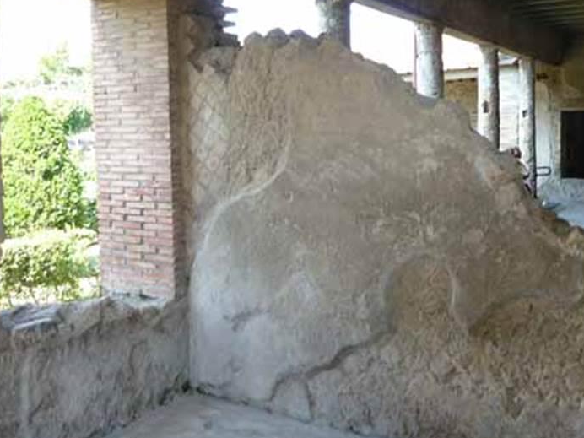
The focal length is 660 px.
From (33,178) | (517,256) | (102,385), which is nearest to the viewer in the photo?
(517,256)

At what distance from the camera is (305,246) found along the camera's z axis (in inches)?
149

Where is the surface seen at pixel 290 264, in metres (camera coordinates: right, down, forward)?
(0.00, 0.26, 3.86)

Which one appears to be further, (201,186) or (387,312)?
(201,186)

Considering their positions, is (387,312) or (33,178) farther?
(33,178)

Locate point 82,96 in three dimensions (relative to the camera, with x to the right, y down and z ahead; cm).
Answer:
(-529, -311, 1687)

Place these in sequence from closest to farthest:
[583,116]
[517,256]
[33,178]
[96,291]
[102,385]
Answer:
[517,256], [102,385], [96,291], [33,178], [583,116]

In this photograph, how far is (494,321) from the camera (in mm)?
3240

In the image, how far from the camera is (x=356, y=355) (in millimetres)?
3679

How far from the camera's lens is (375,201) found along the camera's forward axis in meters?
3.53

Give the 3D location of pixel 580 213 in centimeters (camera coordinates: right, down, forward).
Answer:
(499, -8, 1106)

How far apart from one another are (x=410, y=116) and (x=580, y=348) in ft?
4.59

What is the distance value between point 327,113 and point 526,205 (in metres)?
1.19

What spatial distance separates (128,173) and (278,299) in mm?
1287

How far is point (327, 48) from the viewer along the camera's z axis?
3.59 meters

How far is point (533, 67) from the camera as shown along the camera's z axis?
11.1 meters

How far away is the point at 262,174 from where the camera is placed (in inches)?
154

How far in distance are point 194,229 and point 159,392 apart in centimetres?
103

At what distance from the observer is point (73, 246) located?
310 inches

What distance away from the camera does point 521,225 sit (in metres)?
3.11

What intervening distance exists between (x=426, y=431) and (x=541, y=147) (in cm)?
1073

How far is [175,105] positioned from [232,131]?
16.8 inches
